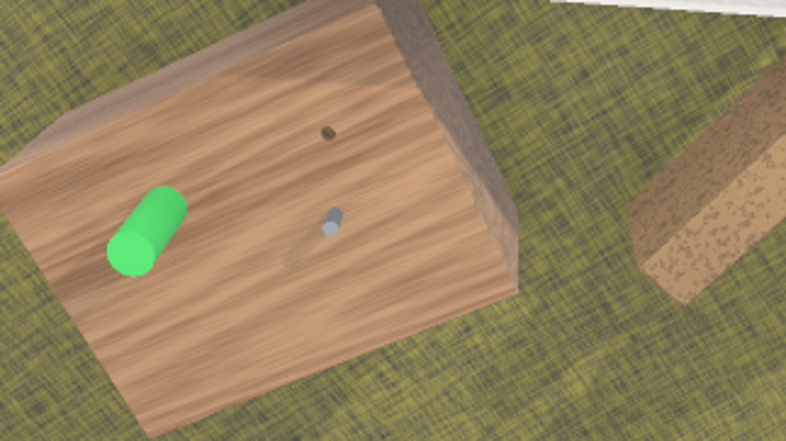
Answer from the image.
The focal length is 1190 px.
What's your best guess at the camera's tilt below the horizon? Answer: 67°.
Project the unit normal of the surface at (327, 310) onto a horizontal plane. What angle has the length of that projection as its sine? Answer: 0°.
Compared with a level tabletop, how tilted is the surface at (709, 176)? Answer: 90°.
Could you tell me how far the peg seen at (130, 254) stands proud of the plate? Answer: 37 mm.
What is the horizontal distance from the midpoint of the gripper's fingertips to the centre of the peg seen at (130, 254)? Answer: 123 mm.
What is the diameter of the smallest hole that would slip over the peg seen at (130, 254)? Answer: 14 mm.
